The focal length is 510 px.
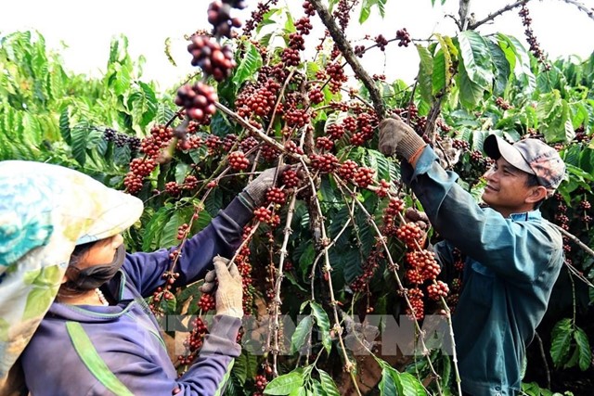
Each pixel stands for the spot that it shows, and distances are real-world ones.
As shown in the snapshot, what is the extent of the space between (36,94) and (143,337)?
15.4 ft

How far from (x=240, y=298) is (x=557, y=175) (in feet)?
4.47

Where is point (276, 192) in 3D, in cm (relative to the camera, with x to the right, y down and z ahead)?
(-8, -2, 190)

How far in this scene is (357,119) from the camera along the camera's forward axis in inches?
84.6

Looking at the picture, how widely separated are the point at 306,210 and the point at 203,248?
2.72ft

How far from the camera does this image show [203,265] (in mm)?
2021

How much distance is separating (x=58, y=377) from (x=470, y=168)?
266cm

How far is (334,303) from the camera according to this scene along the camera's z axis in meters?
1.81

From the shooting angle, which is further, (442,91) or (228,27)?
(442,91)

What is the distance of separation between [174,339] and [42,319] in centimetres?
192

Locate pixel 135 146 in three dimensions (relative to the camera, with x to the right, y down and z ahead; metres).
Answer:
(-0.89, -0.28, 2.81)

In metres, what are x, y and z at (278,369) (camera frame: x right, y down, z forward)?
(-0.08, 0.79, 2.38)

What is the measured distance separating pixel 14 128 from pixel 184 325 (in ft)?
6.25

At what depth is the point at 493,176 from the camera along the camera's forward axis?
2152 mm

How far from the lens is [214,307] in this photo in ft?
6.17

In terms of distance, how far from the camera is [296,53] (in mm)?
1975

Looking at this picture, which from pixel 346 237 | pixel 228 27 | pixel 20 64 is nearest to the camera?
pixel 228 27

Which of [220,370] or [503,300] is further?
[503,300]

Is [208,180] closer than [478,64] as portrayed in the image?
No

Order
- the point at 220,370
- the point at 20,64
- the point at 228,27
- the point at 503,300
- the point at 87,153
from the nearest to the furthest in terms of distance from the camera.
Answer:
the point at 228,27
the point at 220,370
the point at 503,300
the point at 87,153
the point at 20,64

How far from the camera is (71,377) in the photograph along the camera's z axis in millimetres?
1307

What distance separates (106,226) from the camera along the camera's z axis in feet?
4.55

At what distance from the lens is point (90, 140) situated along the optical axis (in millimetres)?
2863
